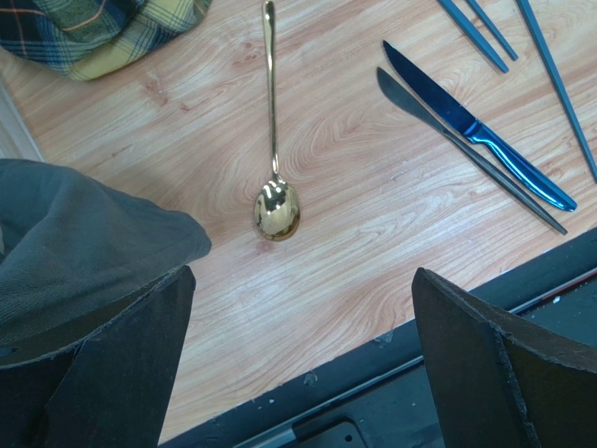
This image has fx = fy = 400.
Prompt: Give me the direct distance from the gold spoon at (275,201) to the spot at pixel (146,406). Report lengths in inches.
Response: 9.6in

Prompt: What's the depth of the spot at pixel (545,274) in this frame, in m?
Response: 0.352m

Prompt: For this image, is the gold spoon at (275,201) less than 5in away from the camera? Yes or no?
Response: no

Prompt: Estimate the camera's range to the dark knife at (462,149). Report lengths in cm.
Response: 34.5cm

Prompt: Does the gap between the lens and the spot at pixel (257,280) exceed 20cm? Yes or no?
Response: yes

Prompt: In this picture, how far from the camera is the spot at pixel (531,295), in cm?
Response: 35.4cm

